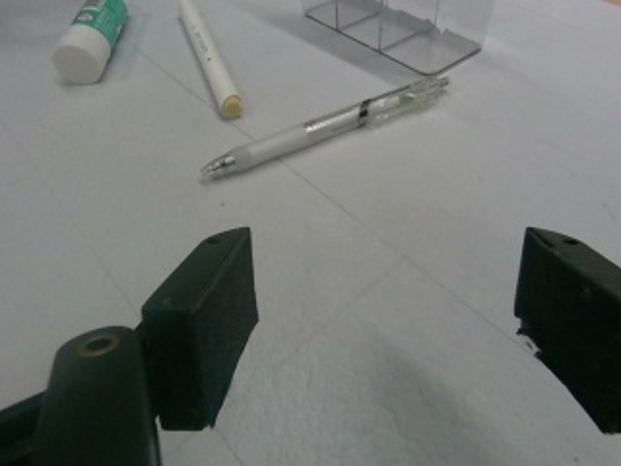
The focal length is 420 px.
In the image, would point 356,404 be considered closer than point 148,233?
Yes

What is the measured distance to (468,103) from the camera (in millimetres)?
234

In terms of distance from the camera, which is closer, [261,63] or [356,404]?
[356,404]

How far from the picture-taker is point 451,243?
0.174 meters

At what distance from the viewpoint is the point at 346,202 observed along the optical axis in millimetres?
192

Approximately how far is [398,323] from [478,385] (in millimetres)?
34

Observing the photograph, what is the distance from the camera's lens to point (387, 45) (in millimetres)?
264

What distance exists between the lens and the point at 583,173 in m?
0.194

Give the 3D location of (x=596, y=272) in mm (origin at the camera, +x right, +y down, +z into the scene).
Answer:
(53, 7, 73)

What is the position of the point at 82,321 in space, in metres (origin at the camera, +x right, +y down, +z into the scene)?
(-0.085, 0.033, 0.165)

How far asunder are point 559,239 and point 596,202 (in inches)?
4.87

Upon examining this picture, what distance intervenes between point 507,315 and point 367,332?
2.08 inches

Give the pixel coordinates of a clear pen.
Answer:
(326, 123)

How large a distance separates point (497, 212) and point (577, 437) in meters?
0.094

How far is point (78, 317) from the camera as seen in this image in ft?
0.544

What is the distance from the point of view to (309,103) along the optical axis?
0.243m

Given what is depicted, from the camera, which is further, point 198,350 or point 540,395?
point 540,395

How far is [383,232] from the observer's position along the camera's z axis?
0.181 m
